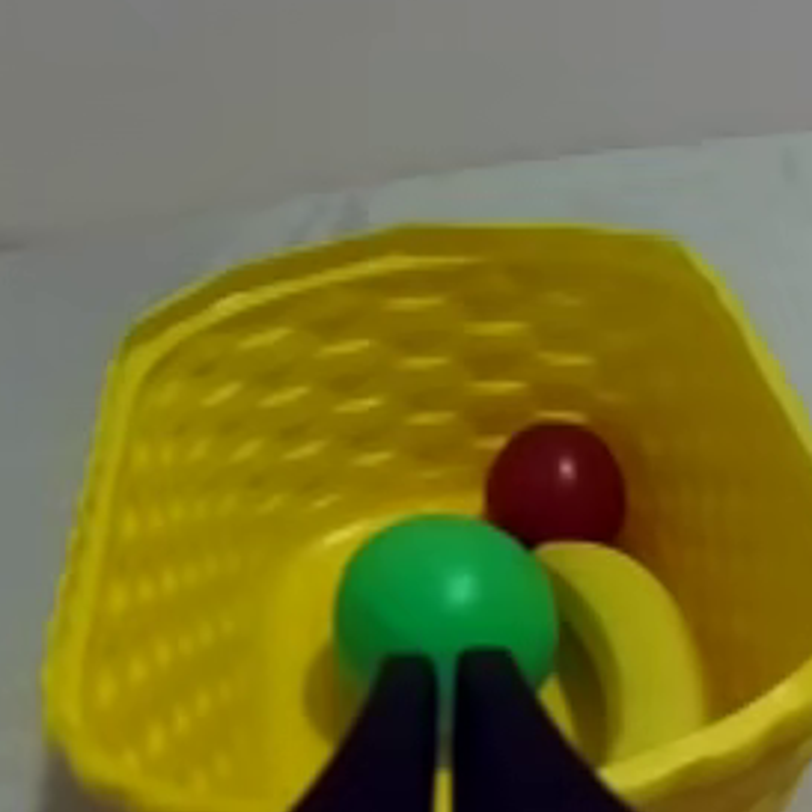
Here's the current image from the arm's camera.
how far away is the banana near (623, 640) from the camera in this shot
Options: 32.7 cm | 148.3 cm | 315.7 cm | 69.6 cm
32.7 cm

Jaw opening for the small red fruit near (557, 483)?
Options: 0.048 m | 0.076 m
0.048 m

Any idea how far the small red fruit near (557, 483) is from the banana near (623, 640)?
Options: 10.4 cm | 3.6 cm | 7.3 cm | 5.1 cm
7.3 cm

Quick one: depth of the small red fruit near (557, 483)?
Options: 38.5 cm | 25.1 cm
38.5 cm

